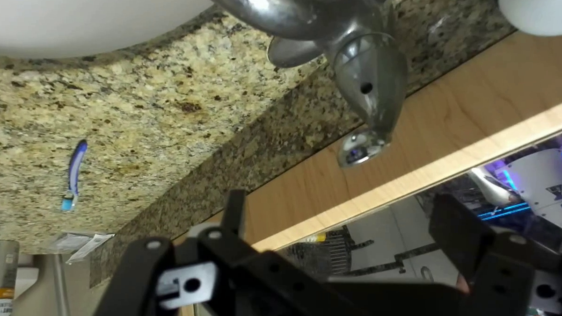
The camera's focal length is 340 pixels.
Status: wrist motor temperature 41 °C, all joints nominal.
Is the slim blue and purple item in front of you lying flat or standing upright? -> It is lying flat.
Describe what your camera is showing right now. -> A tilted view of a speckled stone counter with a metal faucet, part of a white basin, a small blue and purple brush-like item, and a wood-framed mirror, with black gripper parts along the bottom edge.
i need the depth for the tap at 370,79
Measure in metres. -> roughly 0.215 m
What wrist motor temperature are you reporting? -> 41 °C
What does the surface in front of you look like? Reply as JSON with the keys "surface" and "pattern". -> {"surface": "stone countertop", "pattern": "speckled"}
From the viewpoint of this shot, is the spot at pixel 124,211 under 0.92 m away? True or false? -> true
